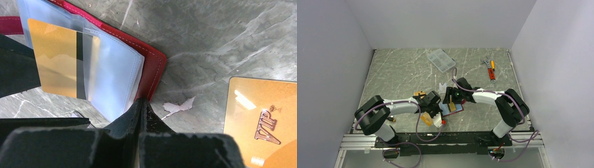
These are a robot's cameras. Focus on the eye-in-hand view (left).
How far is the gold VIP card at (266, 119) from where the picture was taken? 10.7 centimetres
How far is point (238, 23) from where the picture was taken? 8.8 centimetres
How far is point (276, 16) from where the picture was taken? 7.8 centimetres
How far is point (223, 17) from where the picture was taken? 8.9 centimetres
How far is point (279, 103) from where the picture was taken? 9.8 centimetres
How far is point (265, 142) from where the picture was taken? 11.6 centimetres
